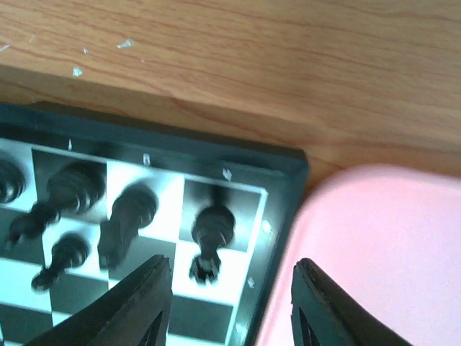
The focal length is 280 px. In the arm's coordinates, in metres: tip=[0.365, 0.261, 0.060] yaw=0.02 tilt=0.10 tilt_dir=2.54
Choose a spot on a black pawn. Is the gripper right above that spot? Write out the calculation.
Black pawn: pixel (70, 251)
Where the gripper would land: (239, 230)
Offset right in the image ≈ -0.074 m
Offset up in the image ≈ -0.013 m
Image right, in the arm's axes = (cos(yaw), sin(yaw)) = (cos(0.02), sin(0.02)) = (1.000, 0.020)
Image up, in the arm's axes = (-sin(yaw), cos(yaw)) = (-0.020, 1.000)
Move = offset right × image right + offset up × image up = -0.074 × (1.000, 0.020) + (-0.013) × (-0.020, 1.000) = (-0.074, -0.014) m
Goal = tip + move = (0.365, 0.261) + (-0.074, -0.014) = (0.291, 0.247) m
Length of the move = √((-0.074)² + (-0.014)²) = 0.075 m
Lined up (within 0.02 m)? 0.075 ≥ 0.02, so no
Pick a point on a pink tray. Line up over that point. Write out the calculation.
Pink tray: pixel (379, 227)
Where the gripper would land: (239, 230)
Offset right in the image ≈ 0.063 m
Offset up in the image ≈ -0.004 m
Image right, in the arm's axes = (cos(yaw), sin(yaw)) = (cos(0.02), sin(0.02)) = (1.000, 0.020)
Image up, in the arm's axes = (-sin(yaw), cos(yaw)) = (-0.020, 1.000)
Move = offset right × image right + offset up × image up = 0.063 × (1.000, 0.020) + (-0.004) × (-0.020, 1.000) = (0.063, -0.003) m
Goal = tip + move = (0.365, 0.261) + (0.063, -0.003) = (0.428, 0.258) m
Length of the move = √(0.063² + (-0.003)²) = 0.063 m
Lined up before the move (within 0.02 m)? 0.063 ≥ 0.02, so no
